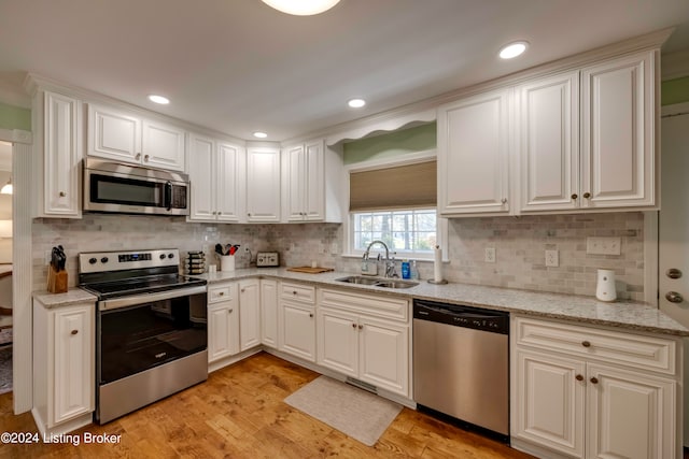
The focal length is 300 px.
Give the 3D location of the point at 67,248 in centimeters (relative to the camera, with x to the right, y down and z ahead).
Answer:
(-227, 16, 246)

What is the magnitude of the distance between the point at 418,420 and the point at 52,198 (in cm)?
307

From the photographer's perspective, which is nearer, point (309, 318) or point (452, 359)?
point (452, 359)

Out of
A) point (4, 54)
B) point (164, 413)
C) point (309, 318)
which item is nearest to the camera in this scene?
point (4, 54)

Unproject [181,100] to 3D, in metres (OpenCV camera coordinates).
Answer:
(-1.34, -1.06, 2.48)

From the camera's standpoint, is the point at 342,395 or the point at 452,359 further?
the point at 342,395

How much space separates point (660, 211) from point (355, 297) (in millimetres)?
2115

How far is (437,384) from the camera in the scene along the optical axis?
2119 millimetres

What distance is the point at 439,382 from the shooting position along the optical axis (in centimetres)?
211

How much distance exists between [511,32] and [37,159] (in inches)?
128

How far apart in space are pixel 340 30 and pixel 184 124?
2.06m

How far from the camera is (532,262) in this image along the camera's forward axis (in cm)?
227

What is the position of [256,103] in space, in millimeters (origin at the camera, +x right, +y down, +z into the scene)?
(-745, -1070, 2562)

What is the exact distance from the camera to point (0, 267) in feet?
14.6

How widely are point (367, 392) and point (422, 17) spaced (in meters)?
2.65

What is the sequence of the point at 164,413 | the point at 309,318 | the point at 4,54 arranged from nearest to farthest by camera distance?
1. the point at 4,54
2. the point at 164,413
3. the point at 309,318

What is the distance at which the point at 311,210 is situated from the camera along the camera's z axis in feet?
10.9

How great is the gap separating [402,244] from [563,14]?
2.05 m

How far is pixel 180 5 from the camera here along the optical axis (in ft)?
4.71

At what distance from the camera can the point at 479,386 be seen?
1952mm

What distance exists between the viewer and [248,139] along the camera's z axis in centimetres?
354

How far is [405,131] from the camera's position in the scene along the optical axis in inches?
116

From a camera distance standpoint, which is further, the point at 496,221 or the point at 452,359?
the point at 496,221
